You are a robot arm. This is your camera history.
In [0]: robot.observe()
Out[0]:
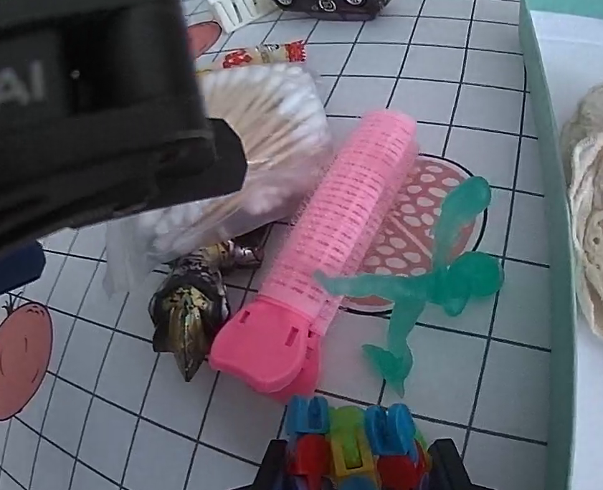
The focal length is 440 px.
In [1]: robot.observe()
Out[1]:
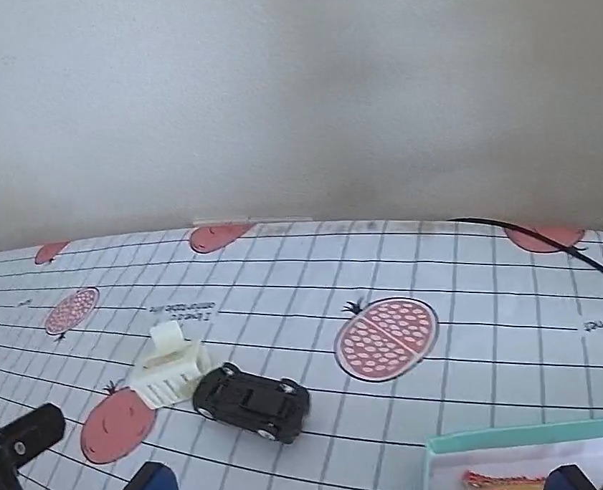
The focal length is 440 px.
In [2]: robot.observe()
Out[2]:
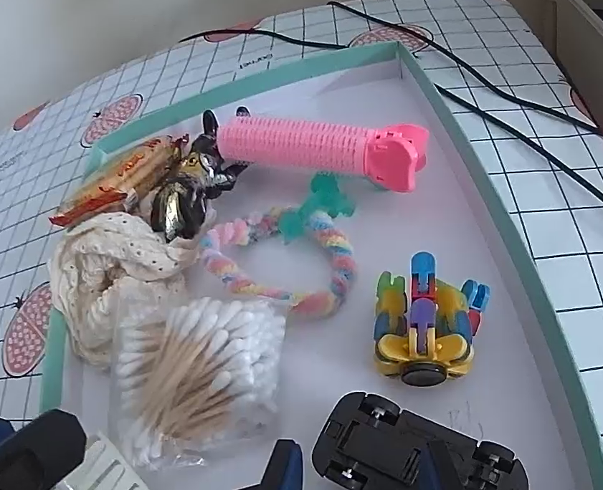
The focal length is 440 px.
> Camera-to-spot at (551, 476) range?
131 millimetres
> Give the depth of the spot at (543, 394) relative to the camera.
151 millimetres
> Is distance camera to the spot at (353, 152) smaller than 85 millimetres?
No
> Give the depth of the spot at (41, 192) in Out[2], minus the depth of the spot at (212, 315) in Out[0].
222 millimetres
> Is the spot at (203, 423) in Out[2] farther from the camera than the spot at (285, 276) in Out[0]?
Yes
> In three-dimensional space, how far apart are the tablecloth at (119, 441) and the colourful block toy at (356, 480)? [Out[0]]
111 millimetres
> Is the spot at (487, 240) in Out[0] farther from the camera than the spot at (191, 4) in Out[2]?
No
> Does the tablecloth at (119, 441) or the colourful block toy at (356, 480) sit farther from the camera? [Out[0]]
The tablecloth
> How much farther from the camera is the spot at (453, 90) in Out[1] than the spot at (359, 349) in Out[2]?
171 millimetres
